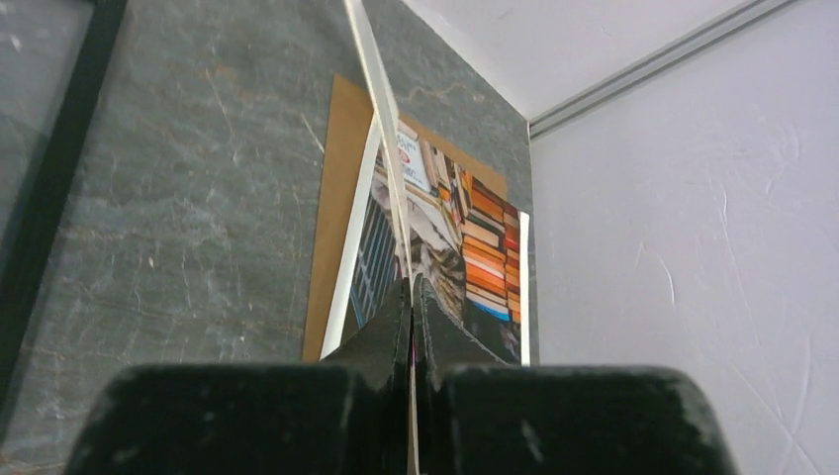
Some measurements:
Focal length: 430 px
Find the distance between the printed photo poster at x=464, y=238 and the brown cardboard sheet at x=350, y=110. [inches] 7.9 inches
